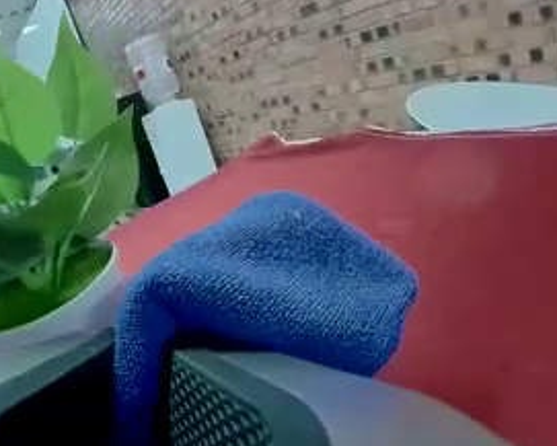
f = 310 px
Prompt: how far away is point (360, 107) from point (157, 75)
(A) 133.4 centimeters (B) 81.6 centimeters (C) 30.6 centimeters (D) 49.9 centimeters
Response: A

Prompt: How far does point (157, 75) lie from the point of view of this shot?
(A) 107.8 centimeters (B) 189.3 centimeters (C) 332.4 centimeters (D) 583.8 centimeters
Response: B

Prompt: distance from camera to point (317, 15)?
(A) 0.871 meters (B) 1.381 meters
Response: B

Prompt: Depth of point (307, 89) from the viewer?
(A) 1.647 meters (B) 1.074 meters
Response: A

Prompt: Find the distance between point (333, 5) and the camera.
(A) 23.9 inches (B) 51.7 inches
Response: B

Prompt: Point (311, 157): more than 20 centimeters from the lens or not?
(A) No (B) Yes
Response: B

